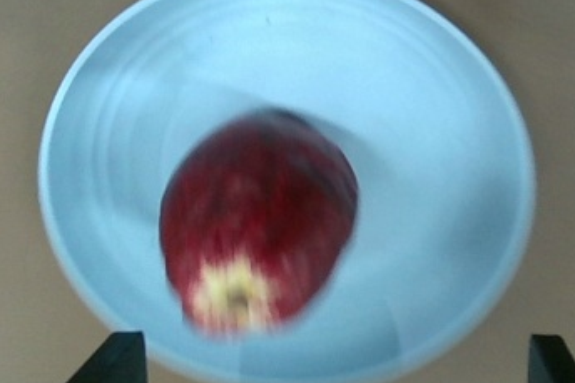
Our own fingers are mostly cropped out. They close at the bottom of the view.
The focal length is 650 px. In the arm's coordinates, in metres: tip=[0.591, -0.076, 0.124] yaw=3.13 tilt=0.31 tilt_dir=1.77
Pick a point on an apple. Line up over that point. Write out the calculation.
Apple: at (258, 223)
Spot straight below the gripper: (334, 221)
Offset right in the image ≈ -0.025 m
Offset up in the image ≈ 0.010 m
Image right, in the arm's axes = (cos(yaw), sin(yaw)) = (cos(3.13), sin(3.13)) = (-1.000, 0.012)
Image up, in the arm's axes = (-sin(yaw), cos(yaw)) = (-0.012, -1.000)
Move = offset right × image right + offset up × image up = -0.025 × (-1.000, 0.012) + 0.010 × (-0.012, -1.000) = (0.025, -0.010) m
New position = tip + move = (0.591, -0.076) + (0.025, -0.010) = (0.616, -0.086) m
Distance to move = √(0.025² + (-0.010)²) = 0.027 m
Lined up already (within 0.02 m)? 0.027 ≥ 0.02, so no
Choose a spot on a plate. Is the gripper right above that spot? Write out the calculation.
Plate: at (423, 104)
Spot straight below the gripper: (334, 221)
Offset right in the image ≈ 0.039 m
Offset up in the image ≈ 0.025 m
Image right, in the arm's axes = (cos(yaw), sin(yaw)) = (cos(3.13), sin(3.13)) = (-1.000, 0.012)
Image up, in the arm's axes = (-sin(yaw), cos(yaw)) = (-0.012, -1.000)
Move = offset right × image right + offset up × image up = 0.039 × (-1.000, 0.012) + 0.025 × (-0.012, -1.000) = (-0.039, -0.025) m
New position = tip + move = (0.591, -0.076) + (-0.039, -0.025) = (0.552, -0.101) m
Distance to move = √((-0.039)² + (-0.025)²) = 0.046 m
Lined up (within 0.02 m)? 0.046 ≥ 0.02, so no
